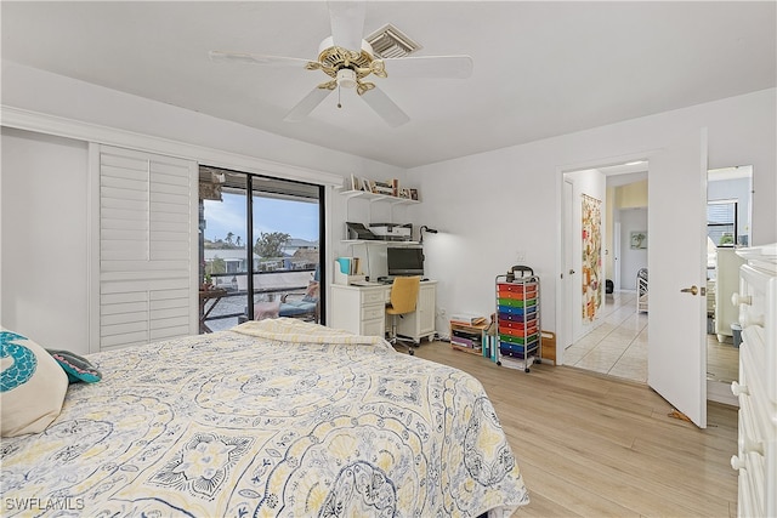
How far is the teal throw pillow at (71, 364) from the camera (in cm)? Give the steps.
Endpoints: (46, 349), (100, 380)
Actual size ≈ 24.1 cm
Apparent size = √((100 - 46)² + (380 - 349)²) = 62 px
Focal length ≈ 340 px
Depth = focal length · actual size / apparent size = 340 · 24.1 / 62 = 132.2 cm
